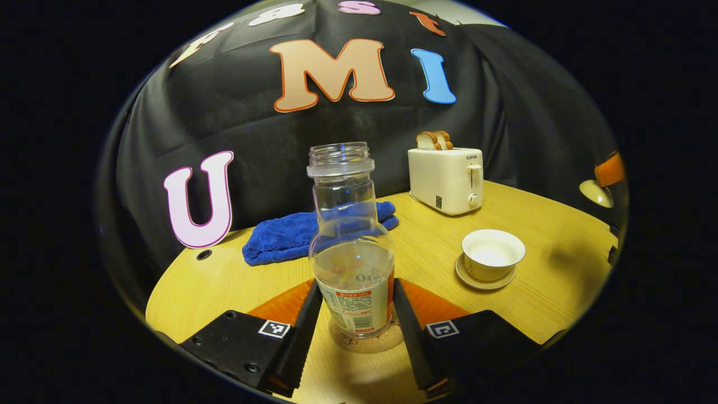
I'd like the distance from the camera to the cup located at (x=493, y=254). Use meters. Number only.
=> 0.182
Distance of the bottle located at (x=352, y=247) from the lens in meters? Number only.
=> 0.101
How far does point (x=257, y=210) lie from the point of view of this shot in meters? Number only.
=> 0.467
